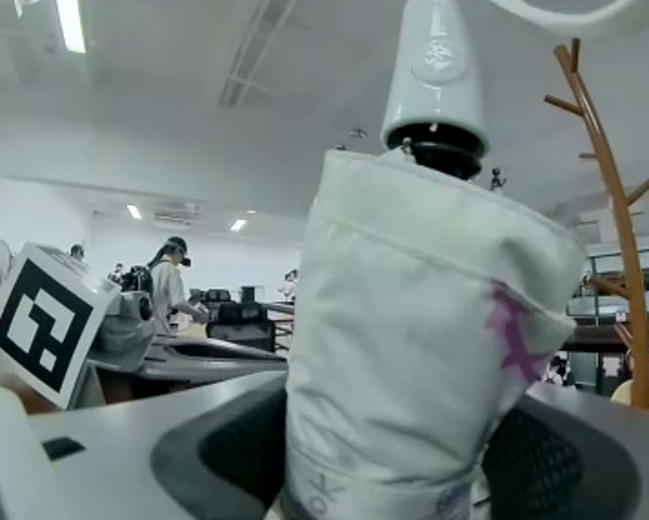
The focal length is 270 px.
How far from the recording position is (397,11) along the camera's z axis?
1.892 meters

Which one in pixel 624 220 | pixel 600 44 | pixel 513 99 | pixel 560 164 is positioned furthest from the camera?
pixel 560 164

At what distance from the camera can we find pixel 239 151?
3.514 meters

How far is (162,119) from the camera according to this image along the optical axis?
122.51 inches

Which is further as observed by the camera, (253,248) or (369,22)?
(253,248)

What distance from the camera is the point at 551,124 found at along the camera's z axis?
2.784 metres

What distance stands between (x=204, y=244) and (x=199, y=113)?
464.7 centimetres

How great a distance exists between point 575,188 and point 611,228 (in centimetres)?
120.1

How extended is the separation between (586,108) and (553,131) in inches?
161.99

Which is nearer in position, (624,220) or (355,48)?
(624,220)

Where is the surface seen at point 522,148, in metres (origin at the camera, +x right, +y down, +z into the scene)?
(3.144, -1.816, 3.464)

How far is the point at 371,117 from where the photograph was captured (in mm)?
3465

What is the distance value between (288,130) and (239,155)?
0.764 meters

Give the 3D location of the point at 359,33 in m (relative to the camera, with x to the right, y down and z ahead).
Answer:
(0.242, -2.231, 2.204)

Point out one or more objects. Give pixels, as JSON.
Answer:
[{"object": "umbrella", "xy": [433, 66]}]

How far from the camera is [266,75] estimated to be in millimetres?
2817

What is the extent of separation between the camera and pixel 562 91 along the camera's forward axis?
221.4 centimetres

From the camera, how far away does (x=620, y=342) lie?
0.486 metres
